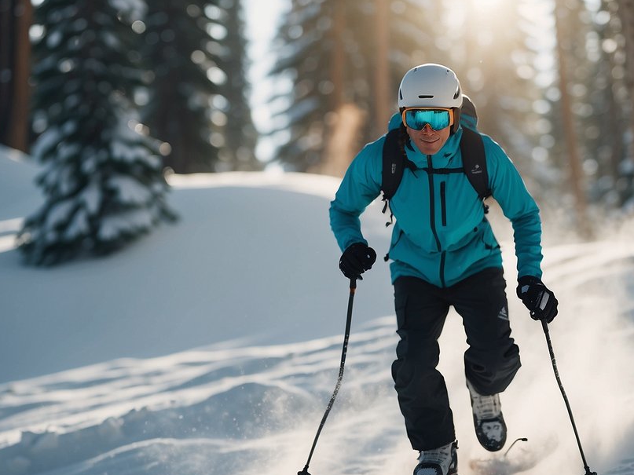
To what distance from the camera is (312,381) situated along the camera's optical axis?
597 centimetres

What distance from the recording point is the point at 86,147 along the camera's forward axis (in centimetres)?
1103

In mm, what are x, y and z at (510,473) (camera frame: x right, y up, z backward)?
(1130, -1380, -4018)

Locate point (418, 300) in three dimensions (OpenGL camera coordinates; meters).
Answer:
(0.57, -0.35, -3.85)

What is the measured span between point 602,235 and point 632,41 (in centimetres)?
1002

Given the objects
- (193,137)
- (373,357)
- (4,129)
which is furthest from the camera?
(193,137)

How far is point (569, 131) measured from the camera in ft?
65.6

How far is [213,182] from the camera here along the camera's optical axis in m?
13.9

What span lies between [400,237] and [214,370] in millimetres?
3403

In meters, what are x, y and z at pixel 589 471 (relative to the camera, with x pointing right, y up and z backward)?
(1.40, -1.20, -3.53)

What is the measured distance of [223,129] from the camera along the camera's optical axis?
3665cm

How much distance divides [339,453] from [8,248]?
915 centimetres

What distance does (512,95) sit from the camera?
31691mm

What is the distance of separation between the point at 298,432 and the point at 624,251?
6342 millimetres

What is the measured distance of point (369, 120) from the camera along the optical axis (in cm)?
2655

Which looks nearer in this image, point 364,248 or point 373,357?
point 364,248

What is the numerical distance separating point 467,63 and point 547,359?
901 inches

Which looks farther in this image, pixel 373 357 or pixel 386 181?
pixel 373 357

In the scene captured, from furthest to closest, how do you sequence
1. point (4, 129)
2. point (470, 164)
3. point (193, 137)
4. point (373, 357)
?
point (193, 137) → point (4, 129) → point (373, 357) → point (470, 164)

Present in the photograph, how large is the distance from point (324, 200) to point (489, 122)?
19031 mm

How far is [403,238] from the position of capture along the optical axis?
3.96 m

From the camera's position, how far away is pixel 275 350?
738 cm

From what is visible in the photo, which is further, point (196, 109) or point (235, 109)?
point (235, 109)
